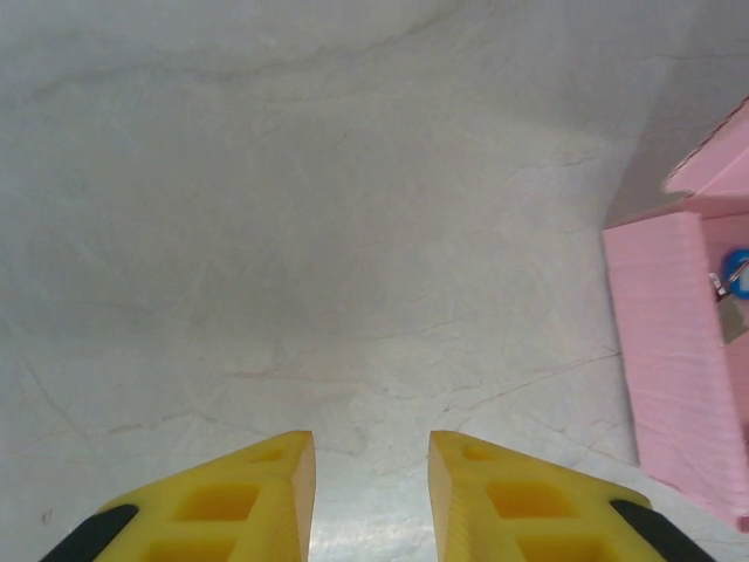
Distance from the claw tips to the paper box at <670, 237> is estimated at 12.7 cm.
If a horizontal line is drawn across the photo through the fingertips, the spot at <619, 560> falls below it.
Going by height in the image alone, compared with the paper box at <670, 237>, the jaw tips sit lower.
